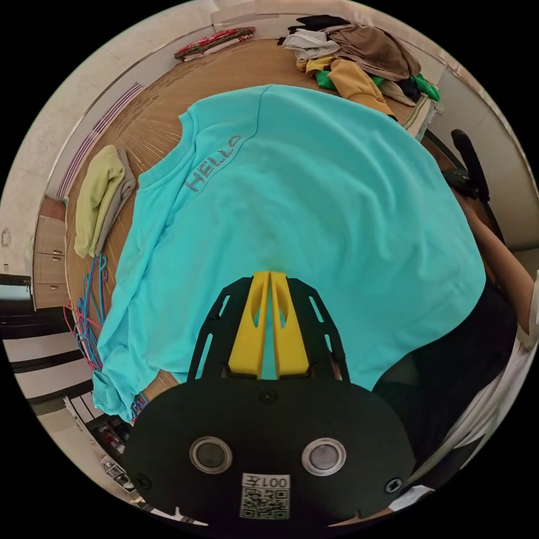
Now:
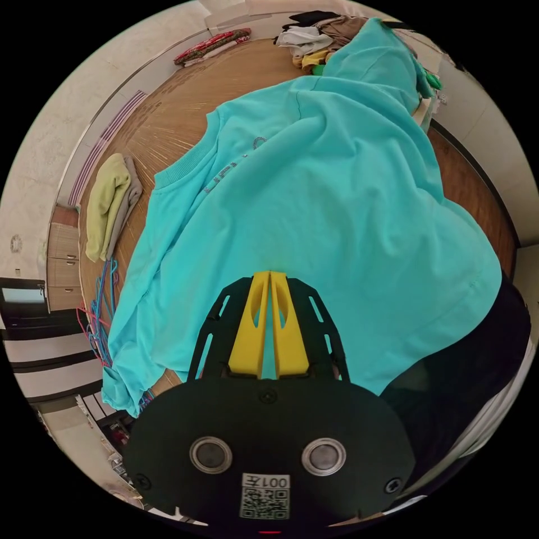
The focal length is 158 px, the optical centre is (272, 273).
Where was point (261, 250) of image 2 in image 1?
[260, 250]
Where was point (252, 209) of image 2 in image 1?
[251, 207]
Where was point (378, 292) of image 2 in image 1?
[371, 290]
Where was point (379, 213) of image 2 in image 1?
[374, 217]
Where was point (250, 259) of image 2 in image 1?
[248, 258]
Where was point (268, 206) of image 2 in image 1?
[267, 206]
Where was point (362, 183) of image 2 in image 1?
[359, 188]
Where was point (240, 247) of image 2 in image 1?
[238, 246]
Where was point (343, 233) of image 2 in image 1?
[340, 235]
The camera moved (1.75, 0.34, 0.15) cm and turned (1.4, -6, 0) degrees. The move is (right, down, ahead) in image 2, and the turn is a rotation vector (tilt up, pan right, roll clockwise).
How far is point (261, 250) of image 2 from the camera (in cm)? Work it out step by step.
Same point in image 1: (260, 250)
Lens distortion: small
Corrected for the turn = (260, 250) rotated by (-1.4, 6, 0) degrees = (277, 254)
Disparity in x = 277 - 261 = 16 px
Pixels from centre = 277 - 272 = 5 px
Depth = (focal length · move right - pixels from centre · move ahead) / disparity = (158 · 1.75 - 5 · 0.15) / 16 = (276.5 - 0.75) / 16 = 275.75 / 16 = 17.2 cm
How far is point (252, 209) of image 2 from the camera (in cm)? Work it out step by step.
Same point in image 1: (251, 207)
Lens distortion: small
Corrected for the turn = (251, 207) rotated by (-1.4, 6, 0) degrees = (268, 212)
Disparity in x = 268 - 252 = 16 px
Pixels from centre = 268 - 272 = -4 px
Depth = (focal length · move right - pixels from centre · move ahead) / disparity = (158 · 1.75 - (-4) · 0.15) / 16 = (276.5 - (-0.6)) / 16 = 277.1 / 16 = 17.3 cm
